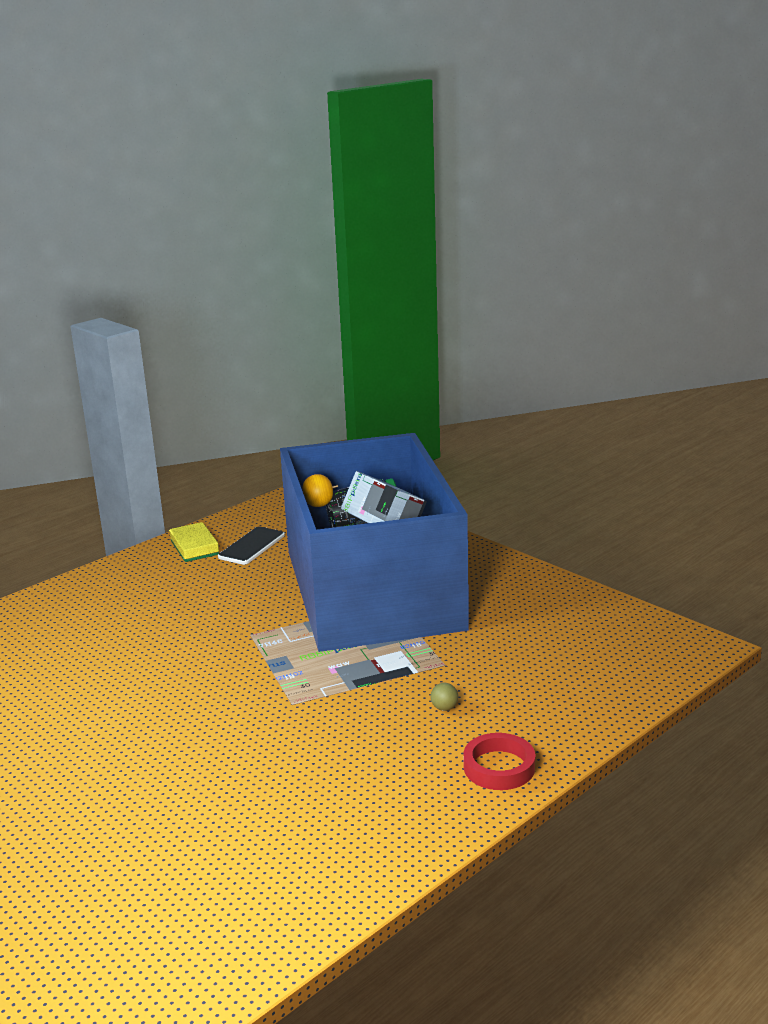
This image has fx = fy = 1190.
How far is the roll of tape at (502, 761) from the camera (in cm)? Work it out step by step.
Physical size ≈ 9.8 cm
Edge pixels: (464, 761), (534, 761)
Size in pixels = 534 − 464 = 70 px
Distance from the camera = focal length × physical size / size in pixels = 1190 × 9.8 / 70 = 166.6 cm
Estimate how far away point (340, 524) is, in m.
2.193
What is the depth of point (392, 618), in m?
2.000
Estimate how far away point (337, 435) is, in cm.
485.7
